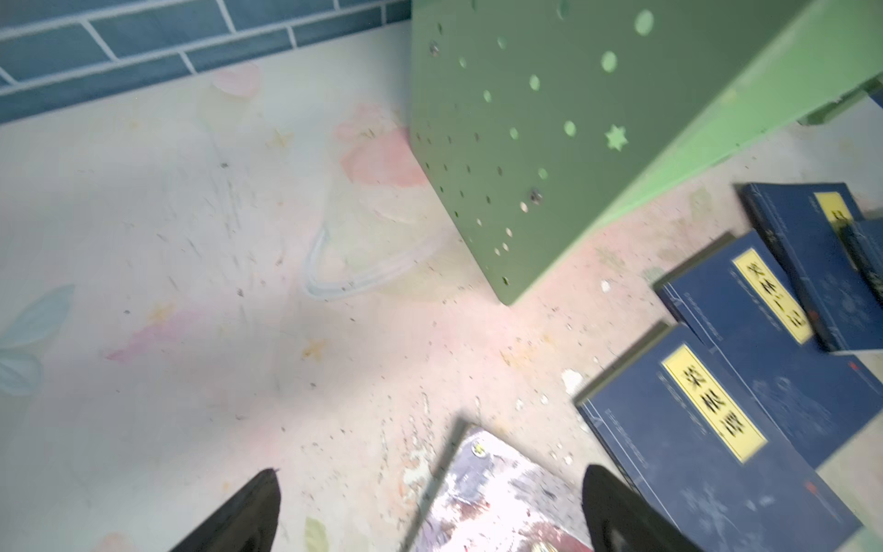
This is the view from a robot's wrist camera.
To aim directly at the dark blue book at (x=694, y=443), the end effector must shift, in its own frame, down.
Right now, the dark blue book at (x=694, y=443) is 11.3 inches from the gripper tips.
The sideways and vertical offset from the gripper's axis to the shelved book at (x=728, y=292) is 12.0 inches to the right and 1.7 inches down.
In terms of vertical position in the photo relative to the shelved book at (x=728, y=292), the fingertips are further down.
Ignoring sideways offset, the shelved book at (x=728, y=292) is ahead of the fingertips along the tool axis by 8.6 inches.
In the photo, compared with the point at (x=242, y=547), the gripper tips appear higher.
